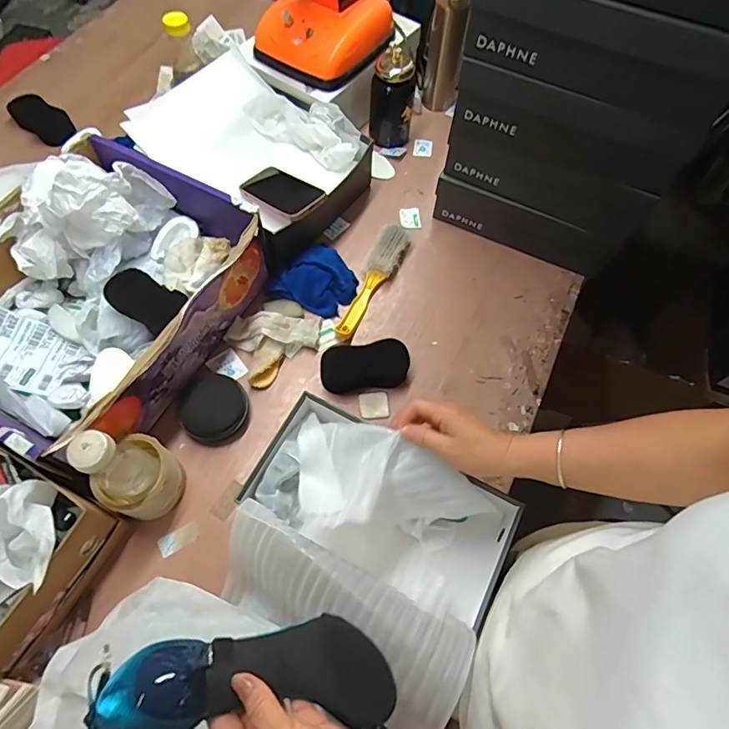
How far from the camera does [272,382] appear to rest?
707mm

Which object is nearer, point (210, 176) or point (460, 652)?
point (460, 652)

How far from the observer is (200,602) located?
527 millimetres

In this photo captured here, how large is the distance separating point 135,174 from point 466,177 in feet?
1.61

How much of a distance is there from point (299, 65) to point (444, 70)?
0.873 feet

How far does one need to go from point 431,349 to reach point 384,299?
0.12 meters

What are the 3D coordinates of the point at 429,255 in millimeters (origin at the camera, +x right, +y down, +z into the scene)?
(111, -184, 816)

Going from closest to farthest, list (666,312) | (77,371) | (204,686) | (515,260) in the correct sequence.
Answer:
(204,686) → (77,371) → (515,260) → (666,312)

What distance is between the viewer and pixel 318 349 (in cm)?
73.0

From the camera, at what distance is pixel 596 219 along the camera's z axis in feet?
2.31

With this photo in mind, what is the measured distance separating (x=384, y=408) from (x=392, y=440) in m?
0.17

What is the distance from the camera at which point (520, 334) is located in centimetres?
75.1

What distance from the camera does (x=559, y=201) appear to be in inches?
27.96

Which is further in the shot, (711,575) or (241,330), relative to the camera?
(241,330)

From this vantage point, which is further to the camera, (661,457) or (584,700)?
(661,457)

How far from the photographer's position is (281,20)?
79.5 cm

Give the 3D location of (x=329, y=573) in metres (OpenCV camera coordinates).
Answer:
(-0.036, 0.213, 0.492)

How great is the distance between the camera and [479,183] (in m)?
0.75

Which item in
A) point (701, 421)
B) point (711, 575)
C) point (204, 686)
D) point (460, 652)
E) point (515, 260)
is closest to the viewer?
point (711, 575)

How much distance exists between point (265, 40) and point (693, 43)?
2.115 feet

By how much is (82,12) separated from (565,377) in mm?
2606

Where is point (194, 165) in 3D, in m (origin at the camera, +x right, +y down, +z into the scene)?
(-0.277, -0.324, 0.787)

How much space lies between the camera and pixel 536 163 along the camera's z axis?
671 millimetres
